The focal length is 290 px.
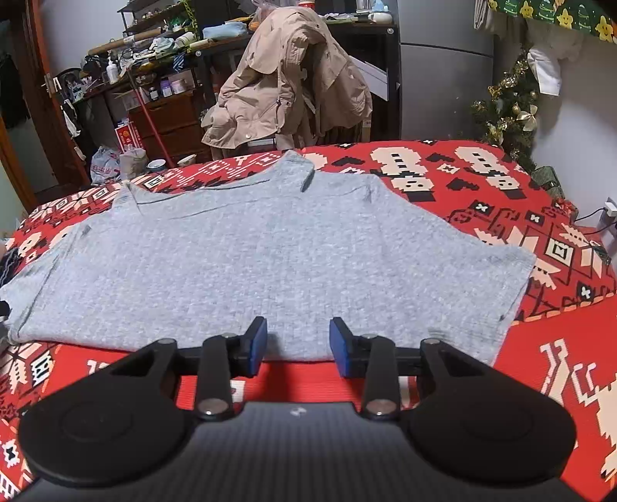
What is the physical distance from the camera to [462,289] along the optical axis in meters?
0.181

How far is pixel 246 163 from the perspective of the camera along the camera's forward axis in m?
0.404

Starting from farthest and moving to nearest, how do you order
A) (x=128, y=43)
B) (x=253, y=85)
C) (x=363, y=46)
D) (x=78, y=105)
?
(x=78, y=105) → (x=128, y=43) → (x=363, y=46) → (x=253, y=85)

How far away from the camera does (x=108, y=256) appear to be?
10.52 inches

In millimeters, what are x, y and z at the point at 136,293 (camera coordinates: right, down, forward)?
(-141, 35, 223)

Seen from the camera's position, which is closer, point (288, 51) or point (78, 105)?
point (288, 51)

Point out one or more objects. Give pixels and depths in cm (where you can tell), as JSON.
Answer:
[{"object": "red patterned bedspread", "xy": [540, 366]}, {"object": "tan coat", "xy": [293, 84], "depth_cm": 73.8}]

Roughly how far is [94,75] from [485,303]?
242.7 cm

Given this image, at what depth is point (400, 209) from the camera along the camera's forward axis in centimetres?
25.5

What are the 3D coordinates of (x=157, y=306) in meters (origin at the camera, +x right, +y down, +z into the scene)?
(-0.112, 0.043, 0.209)

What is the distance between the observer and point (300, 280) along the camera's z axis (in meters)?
0.210

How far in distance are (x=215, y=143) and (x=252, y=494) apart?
0.948 metres

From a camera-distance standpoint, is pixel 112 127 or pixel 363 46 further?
pixel 112 127

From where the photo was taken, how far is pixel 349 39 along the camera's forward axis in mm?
1101

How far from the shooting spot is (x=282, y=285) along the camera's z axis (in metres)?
0.209

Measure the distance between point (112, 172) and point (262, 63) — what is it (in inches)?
62.41

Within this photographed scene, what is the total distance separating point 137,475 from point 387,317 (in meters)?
0.165

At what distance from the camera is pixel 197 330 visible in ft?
0.619
